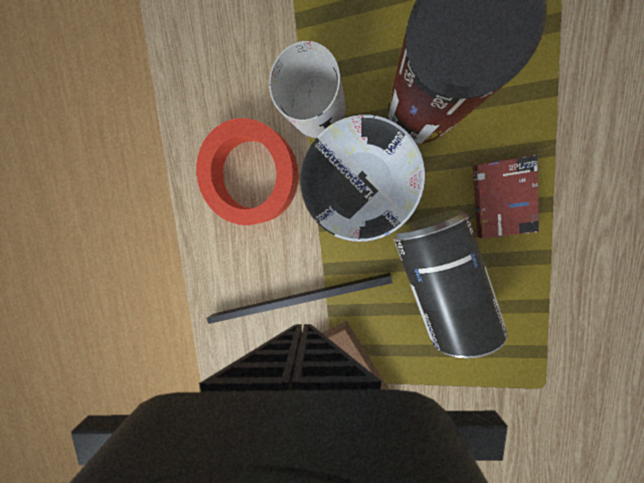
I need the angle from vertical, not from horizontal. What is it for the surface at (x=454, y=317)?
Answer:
72°
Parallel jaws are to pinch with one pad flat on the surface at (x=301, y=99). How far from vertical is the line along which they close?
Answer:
0°
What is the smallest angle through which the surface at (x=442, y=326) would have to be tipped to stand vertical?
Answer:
50°
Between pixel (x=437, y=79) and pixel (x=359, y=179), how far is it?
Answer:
12.8 centimeters
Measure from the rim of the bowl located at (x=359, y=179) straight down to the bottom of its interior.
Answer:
4.6 centimeters
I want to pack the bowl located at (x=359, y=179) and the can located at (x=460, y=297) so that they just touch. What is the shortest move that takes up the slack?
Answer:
0.7 centimeters
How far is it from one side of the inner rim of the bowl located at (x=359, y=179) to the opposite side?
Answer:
10.2 centimeters
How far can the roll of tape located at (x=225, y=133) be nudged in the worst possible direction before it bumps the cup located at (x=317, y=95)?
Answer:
1.8 centimeters
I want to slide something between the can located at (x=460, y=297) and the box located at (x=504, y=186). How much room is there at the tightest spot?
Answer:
1.8 centimeters
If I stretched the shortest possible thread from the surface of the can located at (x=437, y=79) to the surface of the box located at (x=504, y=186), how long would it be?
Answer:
4.2 centimeters
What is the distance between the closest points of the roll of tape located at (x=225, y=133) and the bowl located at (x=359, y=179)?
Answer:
2.3 centimeters
